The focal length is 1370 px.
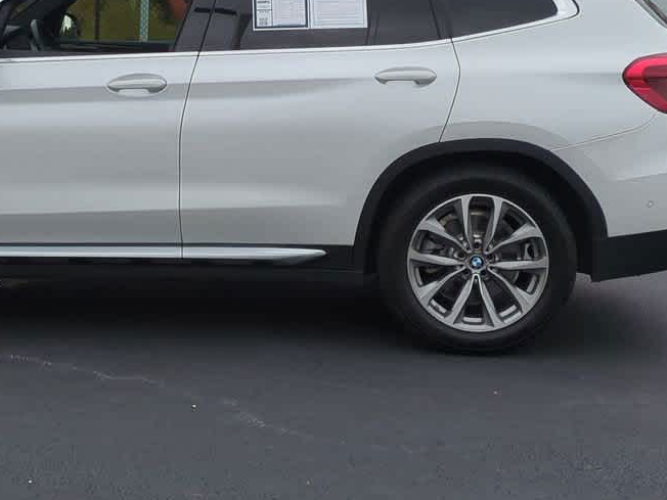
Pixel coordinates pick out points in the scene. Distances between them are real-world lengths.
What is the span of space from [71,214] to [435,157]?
1.56 metres

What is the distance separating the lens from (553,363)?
19.6 ft

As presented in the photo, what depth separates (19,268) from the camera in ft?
19.0

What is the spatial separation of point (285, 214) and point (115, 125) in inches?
32.0

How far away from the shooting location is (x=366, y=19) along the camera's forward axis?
5.86 meters

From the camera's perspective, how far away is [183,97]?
225 inches

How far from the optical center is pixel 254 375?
5.56 meters

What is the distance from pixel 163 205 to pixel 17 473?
173 centimetres

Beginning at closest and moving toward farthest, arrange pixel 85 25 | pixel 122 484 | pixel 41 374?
pixel 122 484, pixel 41 374, pixel 85 25

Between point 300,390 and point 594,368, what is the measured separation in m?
1.33

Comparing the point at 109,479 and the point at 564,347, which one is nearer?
the point at 109,479

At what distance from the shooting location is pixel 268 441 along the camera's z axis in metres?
4.76

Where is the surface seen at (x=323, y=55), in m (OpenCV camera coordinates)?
(-0.04, -0.82, 5.79)

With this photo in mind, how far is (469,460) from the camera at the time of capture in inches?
183

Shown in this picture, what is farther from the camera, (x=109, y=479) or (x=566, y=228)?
(x=566, y=228)

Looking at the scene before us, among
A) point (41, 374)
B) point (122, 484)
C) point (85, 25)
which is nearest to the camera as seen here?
point (122, 484)

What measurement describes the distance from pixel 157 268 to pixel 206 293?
1277 mm

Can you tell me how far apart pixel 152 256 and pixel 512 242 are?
4.97 feet

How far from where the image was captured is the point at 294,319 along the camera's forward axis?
258 inches

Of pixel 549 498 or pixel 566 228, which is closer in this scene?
pixel 549 498

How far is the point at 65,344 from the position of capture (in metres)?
5.92

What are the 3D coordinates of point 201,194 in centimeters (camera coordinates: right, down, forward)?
(-56, -23, 574)

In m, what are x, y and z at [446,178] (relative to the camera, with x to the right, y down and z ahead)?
(0.47, -0.30, 5.81)
